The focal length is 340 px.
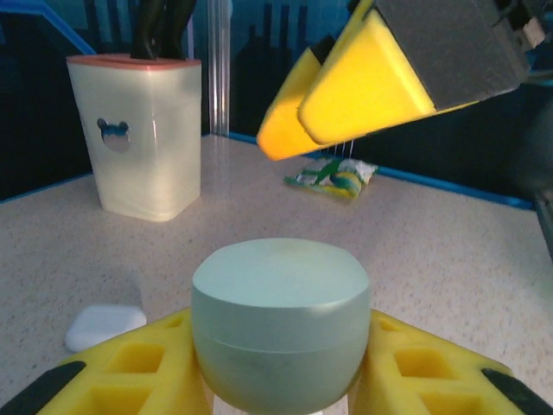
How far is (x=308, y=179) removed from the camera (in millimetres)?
584

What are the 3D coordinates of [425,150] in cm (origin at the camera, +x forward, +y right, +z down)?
(69.0, 30.7, -11.7)

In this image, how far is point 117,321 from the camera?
28.1 cm

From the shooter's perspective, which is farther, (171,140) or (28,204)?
(28,204)

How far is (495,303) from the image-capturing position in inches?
14.20

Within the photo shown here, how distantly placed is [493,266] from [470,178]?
0.30 metres

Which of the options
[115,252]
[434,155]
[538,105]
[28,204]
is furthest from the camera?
[434,155]

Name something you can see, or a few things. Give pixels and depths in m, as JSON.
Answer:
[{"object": "pale green charging case", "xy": [278, 316], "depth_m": 0.057}]

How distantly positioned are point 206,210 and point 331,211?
7.50 inches

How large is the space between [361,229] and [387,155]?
12.34 inches

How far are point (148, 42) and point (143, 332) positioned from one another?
438 mm

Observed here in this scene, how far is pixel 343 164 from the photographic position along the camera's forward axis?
2.027ft

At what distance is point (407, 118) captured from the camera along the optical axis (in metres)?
0.10

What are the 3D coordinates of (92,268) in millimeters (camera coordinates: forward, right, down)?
(368, -202, 68)

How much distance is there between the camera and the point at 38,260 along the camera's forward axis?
374 millimetres

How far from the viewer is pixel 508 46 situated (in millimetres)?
105

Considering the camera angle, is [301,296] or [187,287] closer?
[301,296]

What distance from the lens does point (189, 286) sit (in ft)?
1.16
